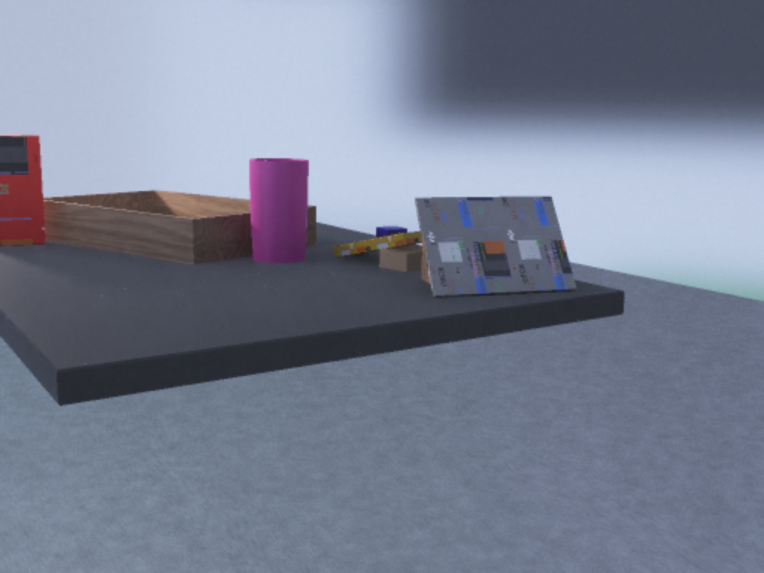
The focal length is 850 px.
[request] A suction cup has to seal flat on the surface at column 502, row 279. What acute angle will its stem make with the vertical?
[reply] 55 degrees
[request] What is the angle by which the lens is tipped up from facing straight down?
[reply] 79 degrees
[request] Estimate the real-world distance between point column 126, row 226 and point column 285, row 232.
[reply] 0.243 metres
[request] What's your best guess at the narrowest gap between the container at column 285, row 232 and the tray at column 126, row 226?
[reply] 0.011 metres
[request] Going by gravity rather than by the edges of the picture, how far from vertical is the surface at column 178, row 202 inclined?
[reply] 0 degrees
